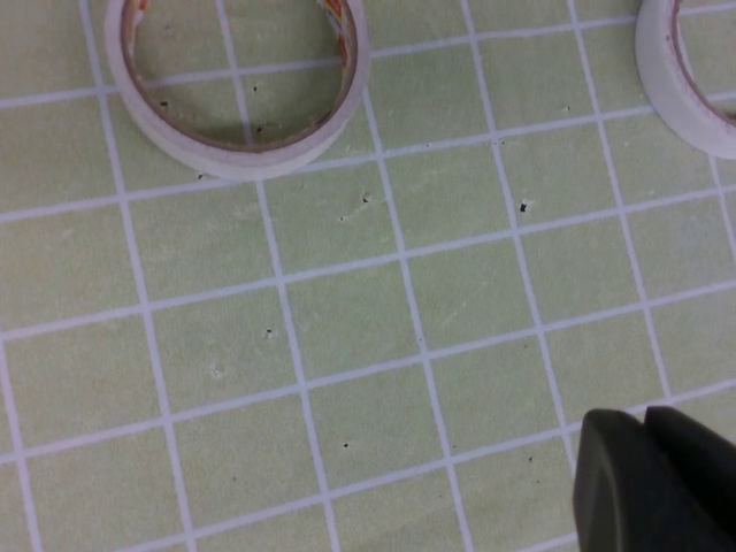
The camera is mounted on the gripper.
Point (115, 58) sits 25.1 centimetres from the camera.
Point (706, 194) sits 31.6 centimetres from the camera.
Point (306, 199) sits 27.7 centimetres from the camera.
